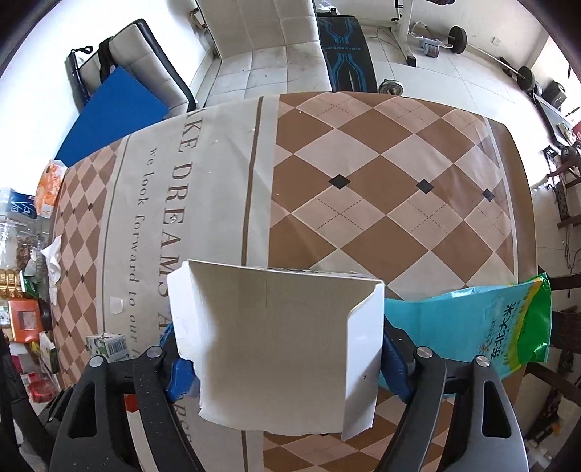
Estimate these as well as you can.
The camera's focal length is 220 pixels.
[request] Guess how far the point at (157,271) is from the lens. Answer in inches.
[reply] The point at (157,271) is at a depth of 8.4 inches.
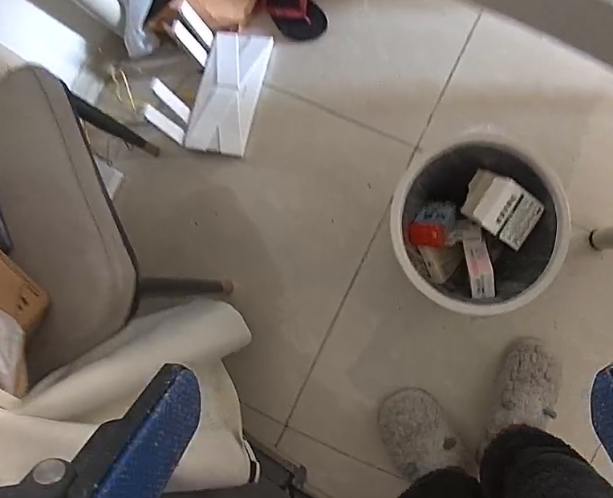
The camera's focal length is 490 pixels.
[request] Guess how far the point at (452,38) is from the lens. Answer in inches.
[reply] The point at (452,38) is at a depth of 36.1 inches.
